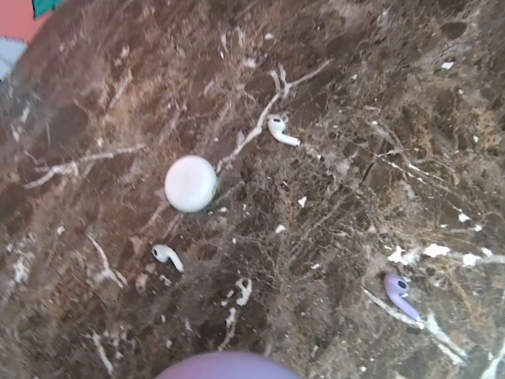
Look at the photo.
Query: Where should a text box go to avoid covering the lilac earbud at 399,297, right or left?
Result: left
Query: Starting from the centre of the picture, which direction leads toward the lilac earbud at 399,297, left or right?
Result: right
